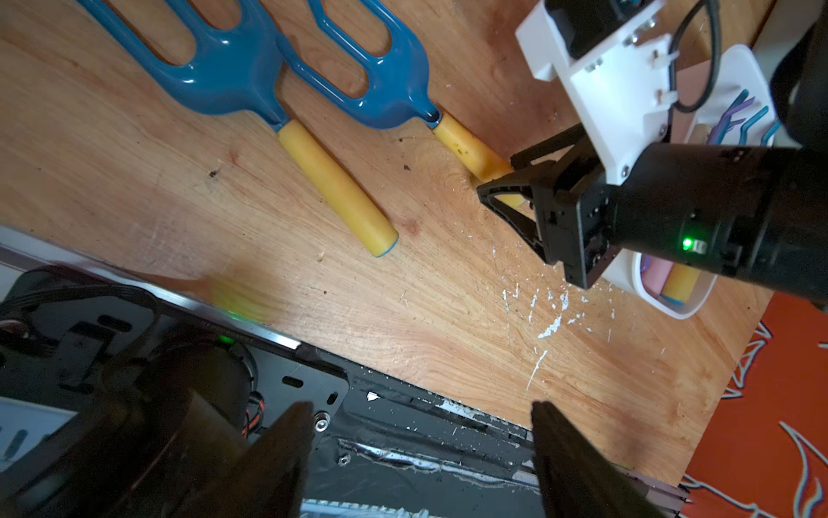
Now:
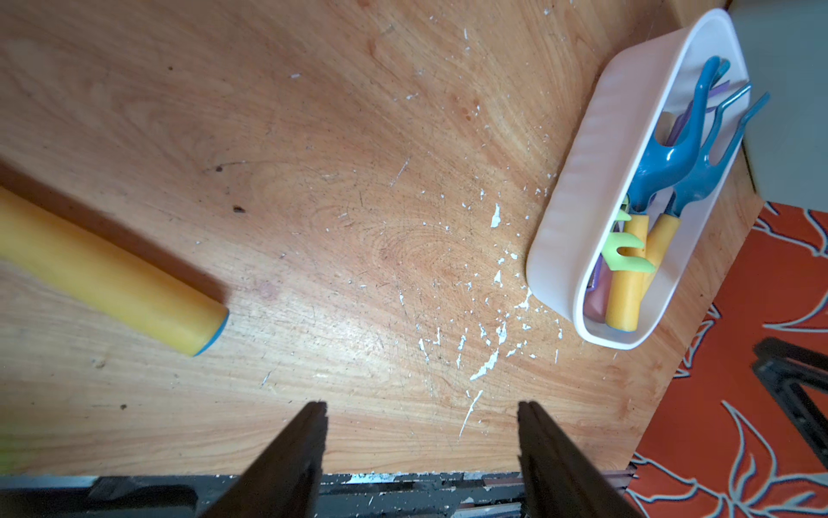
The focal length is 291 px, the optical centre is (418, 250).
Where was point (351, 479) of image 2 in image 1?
[443, 404]
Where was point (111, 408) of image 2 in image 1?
[319, 291]
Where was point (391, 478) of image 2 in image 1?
[471, 414]
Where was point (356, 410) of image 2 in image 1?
[454, 339]
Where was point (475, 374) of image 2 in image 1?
[542, 333]
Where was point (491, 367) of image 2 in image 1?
[555, 330]
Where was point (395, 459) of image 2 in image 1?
[477, 395]
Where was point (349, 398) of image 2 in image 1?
[451, 327]
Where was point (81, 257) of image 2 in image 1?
[340, 180]
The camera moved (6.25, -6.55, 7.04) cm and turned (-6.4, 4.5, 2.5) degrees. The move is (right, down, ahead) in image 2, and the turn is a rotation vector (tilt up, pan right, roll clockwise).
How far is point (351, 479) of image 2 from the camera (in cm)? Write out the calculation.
Match in image 1: (443, 404)
Lens distortion: small, but non-square pixels can throw off triangulation
Depth ≈ 23.7 cm
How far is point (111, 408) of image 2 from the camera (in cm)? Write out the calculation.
Match in image 1: (319, 291)
Lens distortion: small, but non-square pixels can throw off triangulation
Depth ≈ 14.5 cm
